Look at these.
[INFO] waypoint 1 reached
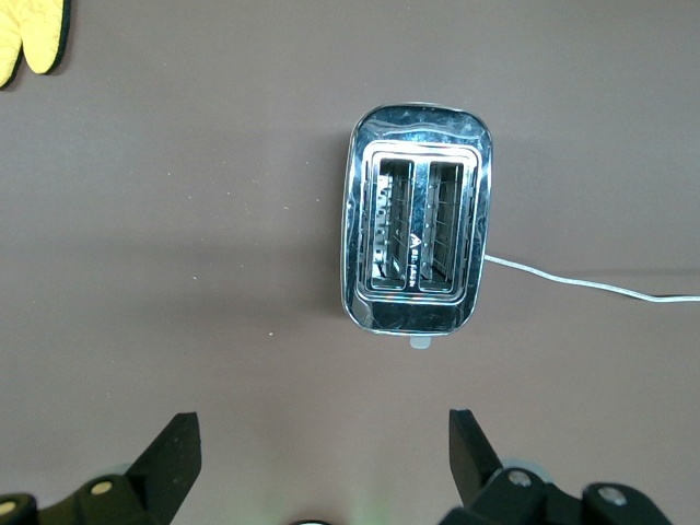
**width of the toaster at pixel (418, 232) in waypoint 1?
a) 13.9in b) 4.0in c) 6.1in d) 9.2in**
c

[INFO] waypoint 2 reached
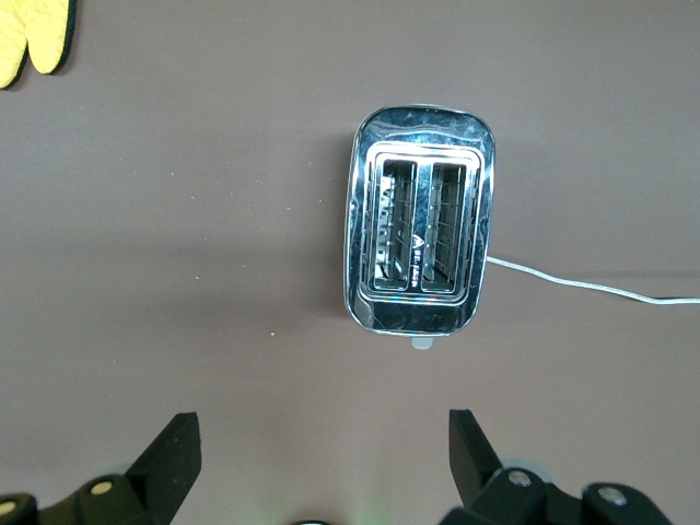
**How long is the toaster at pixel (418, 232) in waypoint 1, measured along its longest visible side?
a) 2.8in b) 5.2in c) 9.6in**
c

